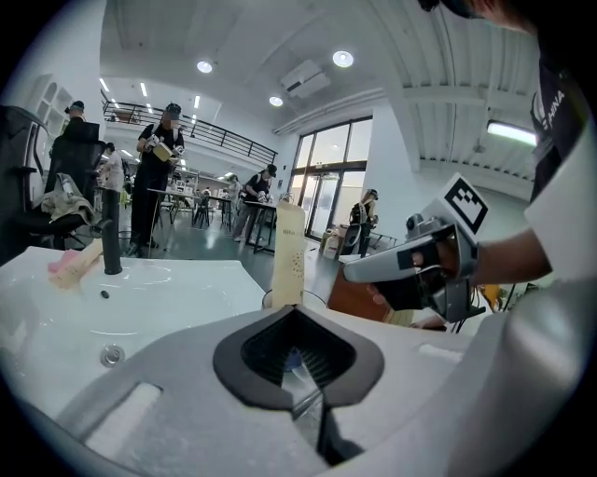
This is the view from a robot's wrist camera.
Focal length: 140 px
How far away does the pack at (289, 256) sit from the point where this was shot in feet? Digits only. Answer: 0.6
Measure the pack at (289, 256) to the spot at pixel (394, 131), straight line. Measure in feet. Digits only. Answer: 14.5
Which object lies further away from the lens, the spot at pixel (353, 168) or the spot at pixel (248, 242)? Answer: spot at pixel (353, 168)
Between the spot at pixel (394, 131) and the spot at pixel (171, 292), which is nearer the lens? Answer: spot at pixel (171, 292)
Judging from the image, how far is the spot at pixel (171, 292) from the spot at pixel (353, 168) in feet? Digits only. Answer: 15.3
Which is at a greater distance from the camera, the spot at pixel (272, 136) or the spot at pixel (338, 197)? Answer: spot at pixel (272, 136)
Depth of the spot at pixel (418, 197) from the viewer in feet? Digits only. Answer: 7.9
